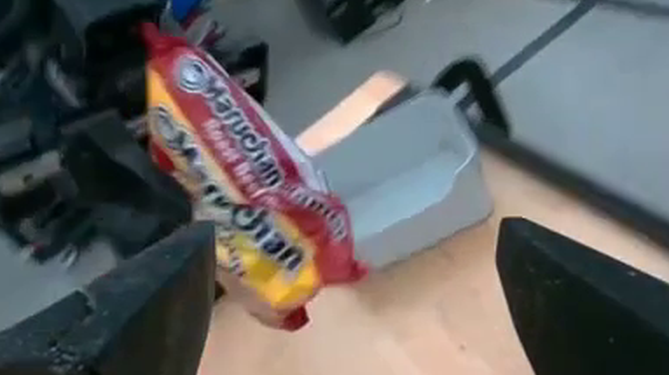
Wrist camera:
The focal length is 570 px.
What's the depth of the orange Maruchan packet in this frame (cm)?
Approx. 22.5 cm
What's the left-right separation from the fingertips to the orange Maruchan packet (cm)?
2.9 cm to the left
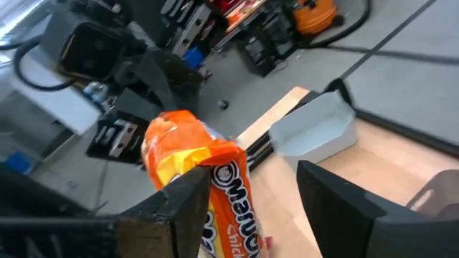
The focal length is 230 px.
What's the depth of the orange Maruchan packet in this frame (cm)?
Approx. 11.5 cm
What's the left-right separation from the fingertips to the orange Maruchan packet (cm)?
3.5 cm to the left
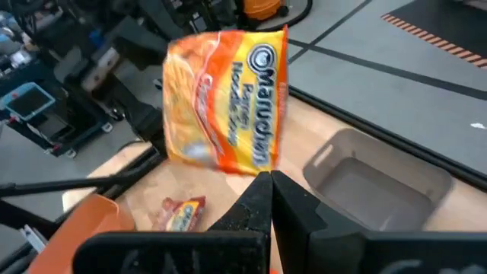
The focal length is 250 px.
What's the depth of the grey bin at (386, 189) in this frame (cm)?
Approx. 45.3 cm
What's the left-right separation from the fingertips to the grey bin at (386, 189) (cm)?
25.3 cm to the right
